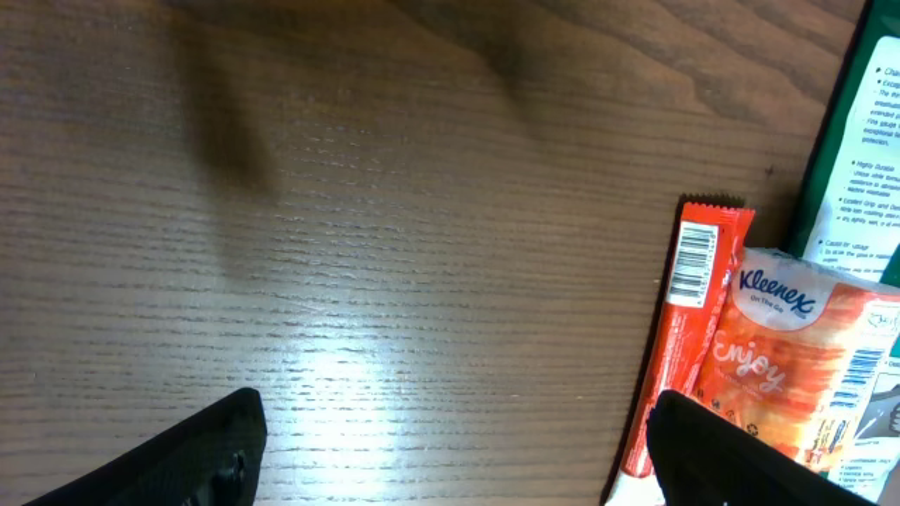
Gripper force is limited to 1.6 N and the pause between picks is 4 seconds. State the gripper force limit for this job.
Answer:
1.6 N
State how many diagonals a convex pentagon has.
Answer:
A convex pentagon has five diagonals.
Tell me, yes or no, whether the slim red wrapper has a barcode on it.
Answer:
Yes, there is a barcode near the top end of the slim red wrapper.
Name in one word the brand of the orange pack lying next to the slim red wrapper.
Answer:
Kleenex
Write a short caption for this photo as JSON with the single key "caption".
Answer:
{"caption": "Packaged items gathered at the right side of a dark wooden surface, with black gripper fingers in the foreground"}
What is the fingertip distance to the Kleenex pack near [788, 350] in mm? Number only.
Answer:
138
